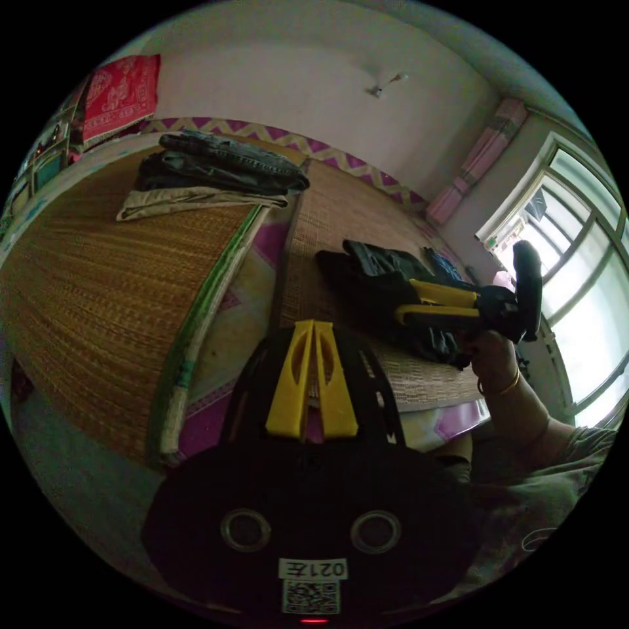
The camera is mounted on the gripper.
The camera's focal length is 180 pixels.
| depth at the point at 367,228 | 0.707 meters. |
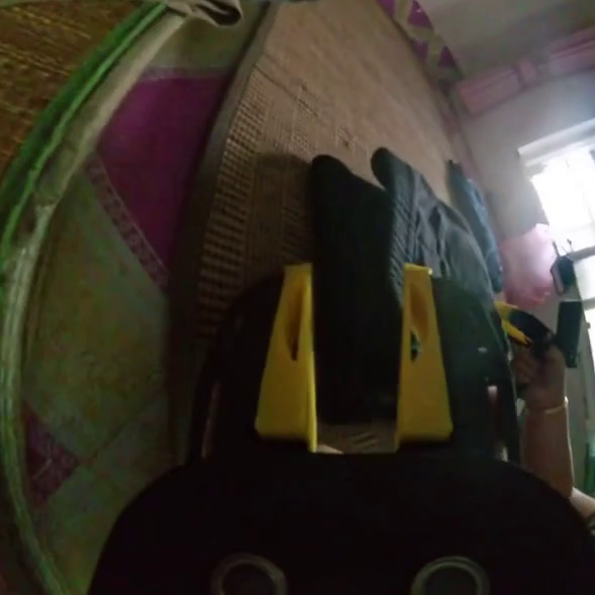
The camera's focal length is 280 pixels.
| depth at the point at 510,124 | 1.322 meters. |
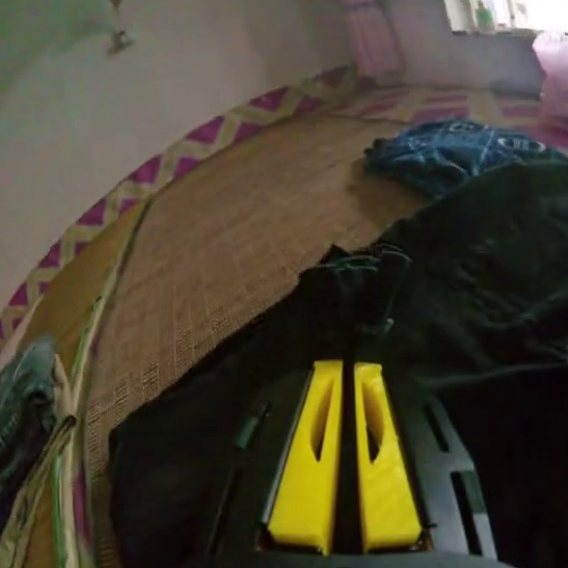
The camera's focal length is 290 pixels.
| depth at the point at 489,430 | 0.165 meters. |
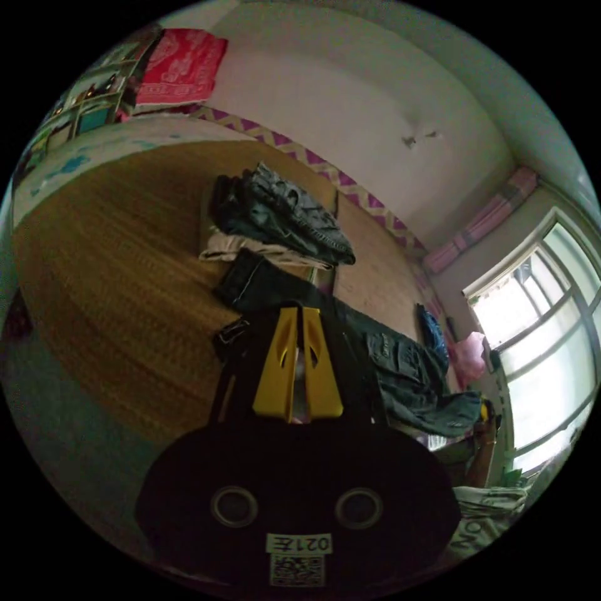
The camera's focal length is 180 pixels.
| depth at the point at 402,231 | 2.009 meters. |
